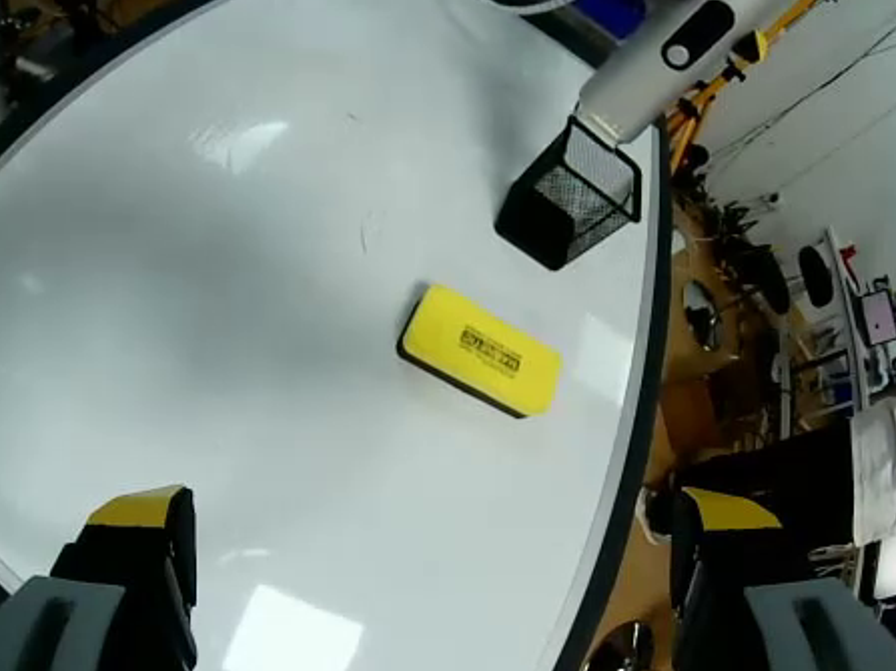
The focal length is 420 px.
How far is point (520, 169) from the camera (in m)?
0.39
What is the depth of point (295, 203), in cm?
28.6
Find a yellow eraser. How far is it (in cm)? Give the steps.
Pixel: (452, 335)
Edge pixels: (465, 389), (501, 321)
Span in the image = sqrt((501 - 465)**2 + (389 - 321)**2) = 77 px
Actual span ~ 5.2 cm
Depth = focal length * actual span / span in the image = 420 * 5.2 / 77 = 28.4 cm
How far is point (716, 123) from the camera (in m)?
1.91
